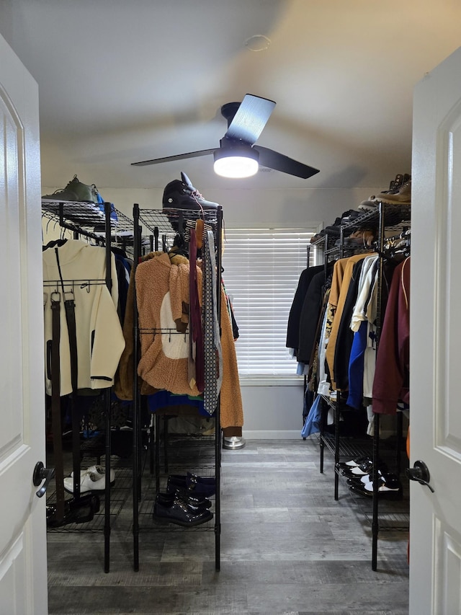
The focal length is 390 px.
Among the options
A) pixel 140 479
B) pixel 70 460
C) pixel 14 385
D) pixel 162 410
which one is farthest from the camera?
pixel 70 460

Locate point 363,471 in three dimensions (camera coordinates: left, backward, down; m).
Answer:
(-0.92, -2.72, 1.14)

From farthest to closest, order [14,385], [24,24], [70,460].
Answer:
[70,460] > [24,24] > [14,385]

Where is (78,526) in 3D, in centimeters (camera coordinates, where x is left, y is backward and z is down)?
(91, -234, 131)

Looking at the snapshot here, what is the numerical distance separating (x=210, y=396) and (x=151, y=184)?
8.01 feet

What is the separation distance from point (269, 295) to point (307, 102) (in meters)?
1.95

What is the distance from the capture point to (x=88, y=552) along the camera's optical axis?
2139mm

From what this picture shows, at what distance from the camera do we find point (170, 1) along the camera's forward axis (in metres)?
1.48

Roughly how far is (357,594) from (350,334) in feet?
4.26

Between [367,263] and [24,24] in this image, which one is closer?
[24,24]

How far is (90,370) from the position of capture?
76.2 inches

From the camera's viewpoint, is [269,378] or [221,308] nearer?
[221,308]

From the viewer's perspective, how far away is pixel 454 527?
95cm

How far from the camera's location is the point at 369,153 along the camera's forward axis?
2996mm

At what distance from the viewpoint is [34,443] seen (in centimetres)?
108

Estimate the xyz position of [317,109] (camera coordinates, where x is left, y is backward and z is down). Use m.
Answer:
(-0.52, -2.34, -1.18)

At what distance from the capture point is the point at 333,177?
3.51 metres

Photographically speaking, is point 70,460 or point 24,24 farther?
point 70,460

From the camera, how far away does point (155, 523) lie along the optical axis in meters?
2.34

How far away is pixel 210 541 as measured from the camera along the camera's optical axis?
2.25 metres

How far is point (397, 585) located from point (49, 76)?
9.98 ft

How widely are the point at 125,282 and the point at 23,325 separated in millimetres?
1243

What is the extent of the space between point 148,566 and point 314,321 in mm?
1980
